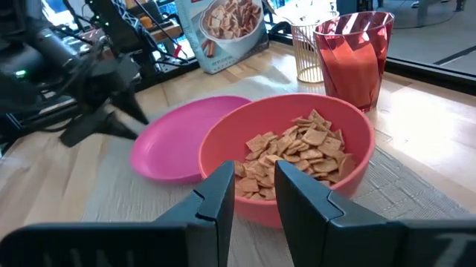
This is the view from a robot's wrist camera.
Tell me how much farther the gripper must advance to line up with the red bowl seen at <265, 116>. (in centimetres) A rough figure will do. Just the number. 17
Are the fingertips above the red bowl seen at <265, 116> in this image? no
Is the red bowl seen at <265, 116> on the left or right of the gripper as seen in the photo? right
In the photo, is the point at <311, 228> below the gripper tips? yes
